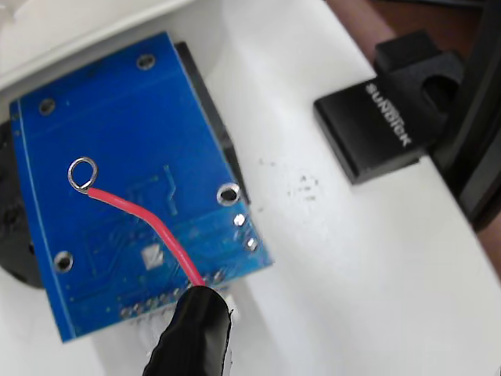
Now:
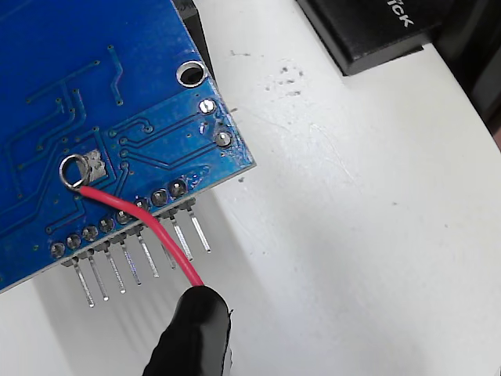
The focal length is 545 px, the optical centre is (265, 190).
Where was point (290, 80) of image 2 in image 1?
[307, 187]
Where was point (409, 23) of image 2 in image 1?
[407, 143]
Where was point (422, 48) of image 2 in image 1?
[419, 161]
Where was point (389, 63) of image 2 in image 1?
[390, 174]
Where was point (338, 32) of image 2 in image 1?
[348, 149]
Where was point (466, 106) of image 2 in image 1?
[451, 211]
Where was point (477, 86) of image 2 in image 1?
[464, 192]
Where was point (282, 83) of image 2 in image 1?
[301, 189]
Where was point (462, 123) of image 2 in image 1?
[447, 225]
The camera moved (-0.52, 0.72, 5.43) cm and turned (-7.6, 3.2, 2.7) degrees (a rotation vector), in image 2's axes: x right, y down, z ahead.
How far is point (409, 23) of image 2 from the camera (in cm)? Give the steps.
In image 1: (407, 143)
Lens distortion: too large to triangulate
Depth ~ 21.1 cm
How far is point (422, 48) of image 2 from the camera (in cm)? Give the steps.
In image 1: (419, 161)
Lens distortion: too large to triangulate
Depth ~ 22.4 cm
